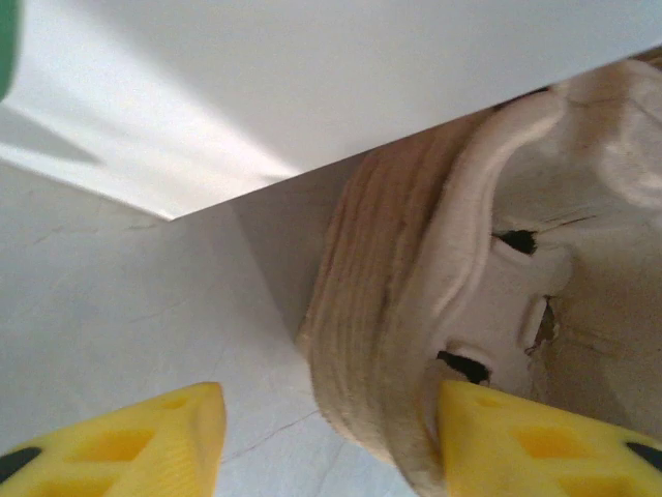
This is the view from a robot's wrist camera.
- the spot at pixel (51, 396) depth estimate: 4.1 inches.
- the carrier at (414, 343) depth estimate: 3.4 inches.
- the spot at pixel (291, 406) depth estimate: 6.0 inches.
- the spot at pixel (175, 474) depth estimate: 2.7 inches.
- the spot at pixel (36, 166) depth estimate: 4.0 inches.
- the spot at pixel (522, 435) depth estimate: 2.7 inches.
